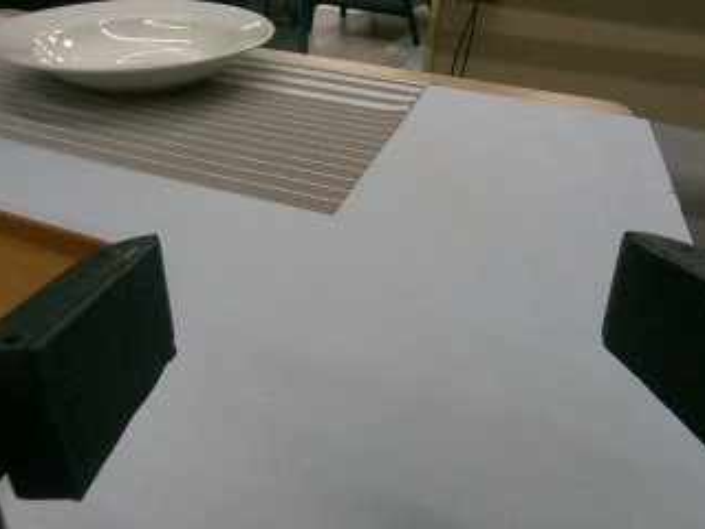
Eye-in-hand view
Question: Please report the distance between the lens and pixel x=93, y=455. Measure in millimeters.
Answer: 65 millimeters.

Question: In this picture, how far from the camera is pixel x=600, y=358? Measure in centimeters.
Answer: 17.6 centimeters.

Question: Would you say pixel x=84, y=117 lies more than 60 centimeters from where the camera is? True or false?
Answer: False.

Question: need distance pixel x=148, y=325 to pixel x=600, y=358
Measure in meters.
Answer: 0.161 meters.

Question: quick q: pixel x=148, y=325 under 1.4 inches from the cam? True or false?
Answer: False.

